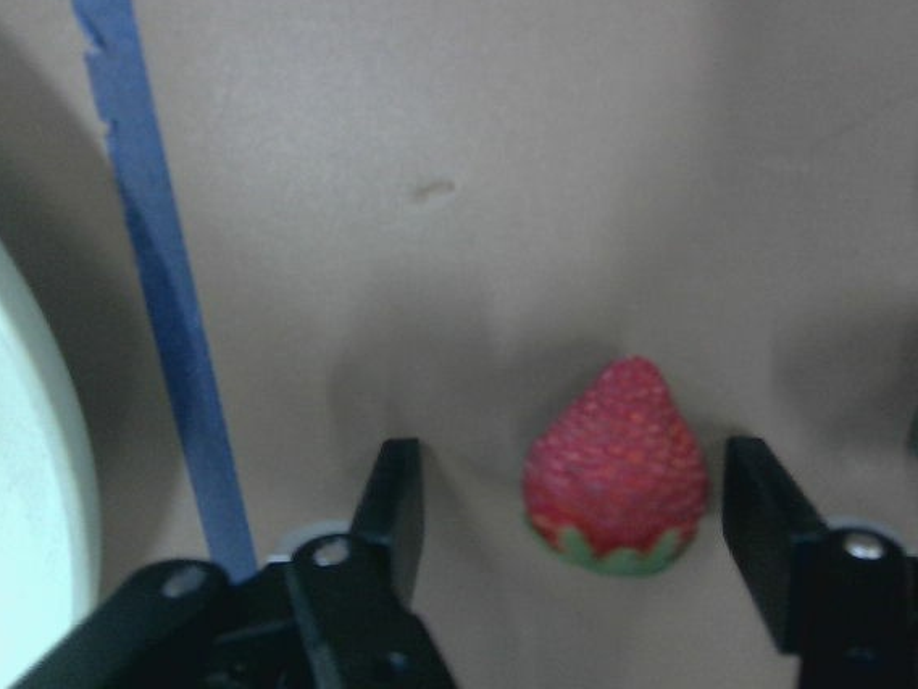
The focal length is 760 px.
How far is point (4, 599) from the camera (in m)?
0.14
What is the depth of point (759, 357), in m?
0.14
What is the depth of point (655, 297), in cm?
13.5
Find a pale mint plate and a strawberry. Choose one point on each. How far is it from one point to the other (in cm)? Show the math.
Pale mint plate: pixel (45, 555), depth ≈ 13.7 cm
Strawberry: pixel (615, 475), depth ≈ 13.0 cm
Difference across the image ≈ 10.5 cm
Depth difference = 13.7 - 13.0 = 0.7 cm
Distance = sqrt(difference across the image^2 + depth difference^2) = sqrt(10.5^2 + 0.7^2) = 10.5 cm
